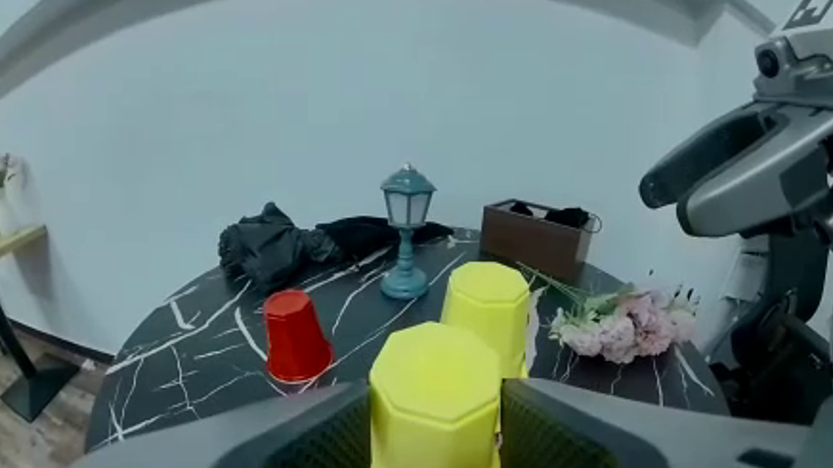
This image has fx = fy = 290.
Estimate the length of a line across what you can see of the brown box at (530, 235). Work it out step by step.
True size: about 20.4 cm
Opposite edges: (484, 219), (585, 254)
Apparent size = sqrt((585 - 484)^2 + (254 - 219)^2) = 107 px
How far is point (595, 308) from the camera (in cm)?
31.4
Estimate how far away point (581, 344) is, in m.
0.298
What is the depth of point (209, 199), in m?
0.688
